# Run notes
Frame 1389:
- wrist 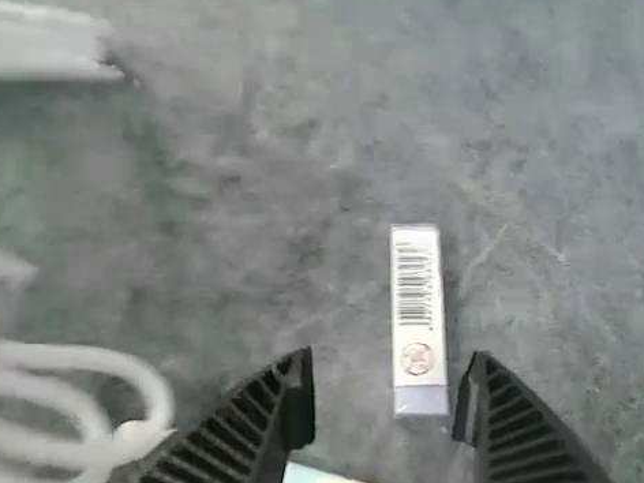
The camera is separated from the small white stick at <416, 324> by 20.0 centimetres.
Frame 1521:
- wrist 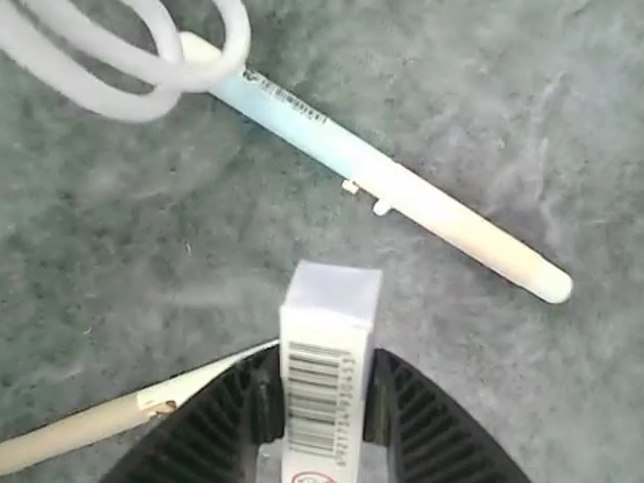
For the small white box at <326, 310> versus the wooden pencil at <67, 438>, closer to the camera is the small white box.
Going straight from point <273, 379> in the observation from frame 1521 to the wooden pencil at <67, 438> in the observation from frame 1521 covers 12.8 centimetres.
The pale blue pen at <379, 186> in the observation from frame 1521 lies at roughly 19.0 centimetres from the camera.
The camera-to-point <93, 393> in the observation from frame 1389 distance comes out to 20.7 centimetres.
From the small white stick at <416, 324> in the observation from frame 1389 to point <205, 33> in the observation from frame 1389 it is 14.6 centimetres.
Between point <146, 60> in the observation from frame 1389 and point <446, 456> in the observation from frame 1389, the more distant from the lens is point <146, 60> in the observation from frame 1389.
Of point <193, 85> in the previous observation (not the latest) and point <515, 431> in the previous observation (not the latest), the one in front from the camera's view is point <515, 431> in the previous observation (not the latest).
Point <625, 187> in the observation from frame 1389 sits 21.6 centimetres from the camera.
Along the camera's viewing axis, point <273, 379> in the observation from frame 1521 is 12.1 centimetres out.
